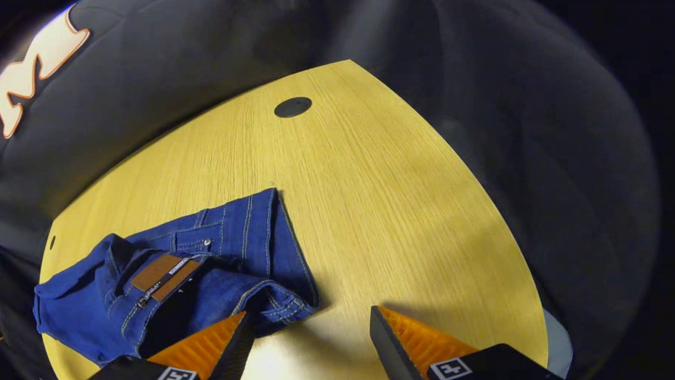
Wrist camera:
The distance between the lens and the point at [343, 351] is 13.3 centimetres.
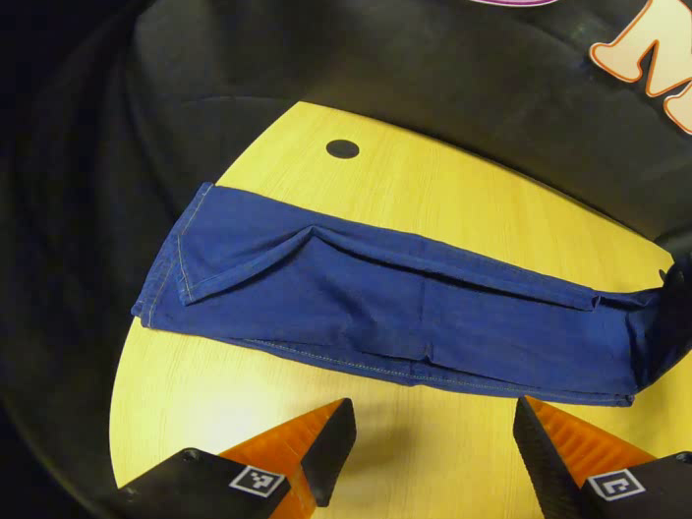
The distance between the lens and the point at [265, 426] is 11.3 centimetres.
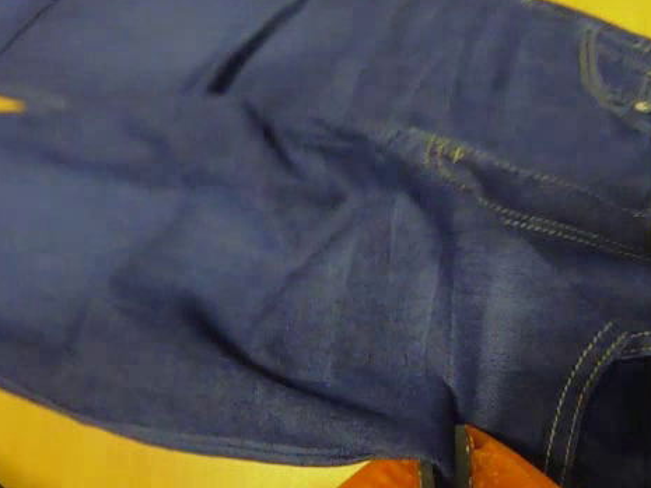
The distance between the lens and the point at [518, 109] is 19.5 centimetres.
